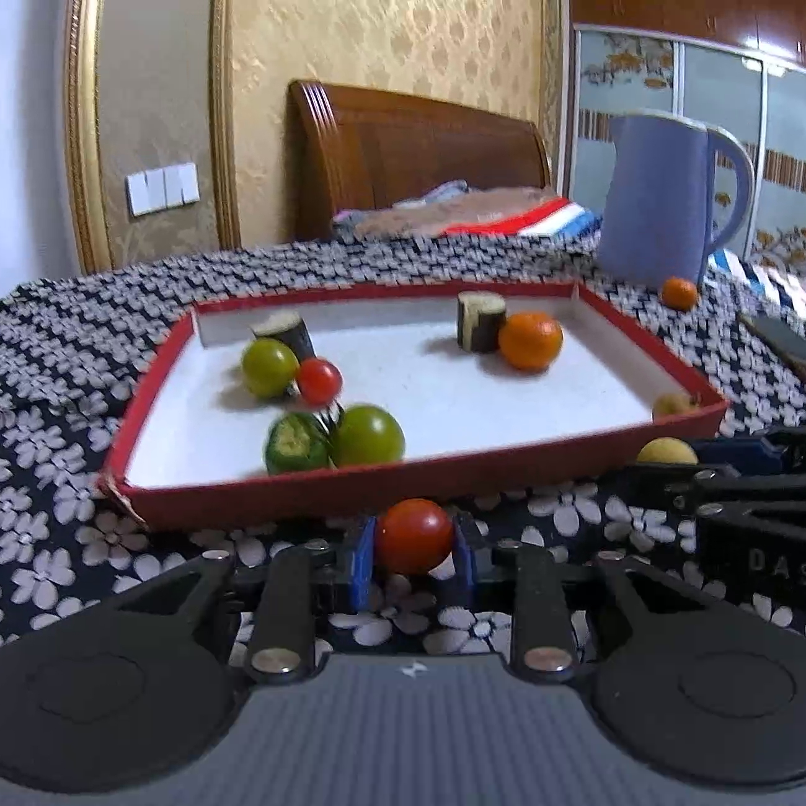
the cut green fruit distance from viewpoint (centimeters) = 19.8
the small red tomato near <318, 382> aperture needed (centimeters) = 2.6
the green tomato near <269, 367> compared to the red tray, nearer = red tray
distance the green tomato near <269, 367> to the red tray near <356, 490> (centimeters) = 10.8
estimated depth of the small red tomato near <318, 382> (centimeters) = 25.8
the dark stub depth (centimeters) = 31.0
